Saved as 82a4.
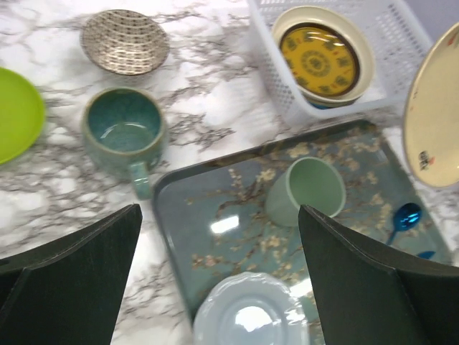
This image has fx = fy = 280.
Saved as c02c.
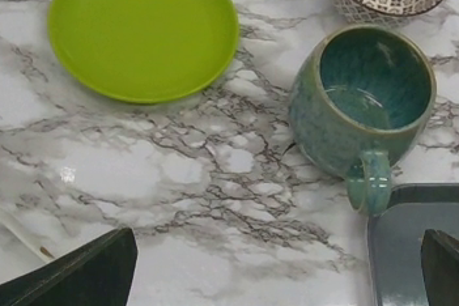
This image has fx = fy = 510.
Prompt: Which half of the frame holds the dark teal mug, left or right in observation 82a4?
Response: Left

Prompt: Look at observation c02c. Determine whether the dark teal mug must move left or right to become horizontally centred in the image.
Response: Left

